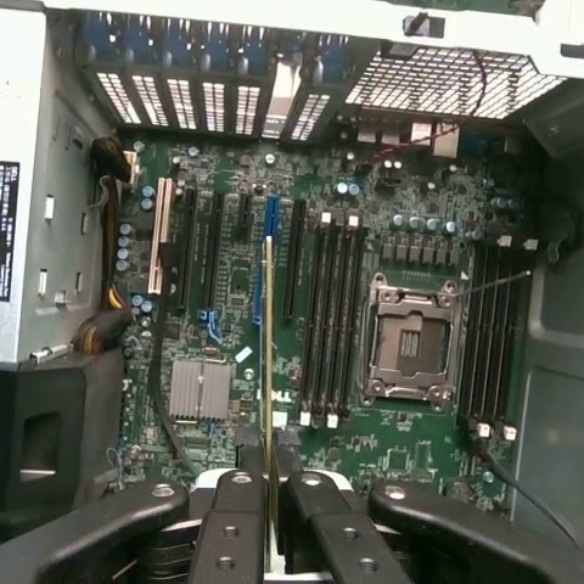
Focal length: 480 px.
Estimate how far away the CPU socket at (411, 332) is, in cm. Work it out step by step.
Physical size ≈ 8.4 cm
Opposite edges: (407, 397), (414, 289)
Size in pixels = √((414 − 407)² + (397 − 289)²) = 108 px
Distance = focal length × physical size / size in pixels = 480 × 8.4 / 108 = 37.3 cm
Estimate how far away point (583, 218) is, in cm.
33.1
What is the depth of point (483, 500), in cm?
37.9
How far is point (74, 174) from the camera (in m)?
0.286
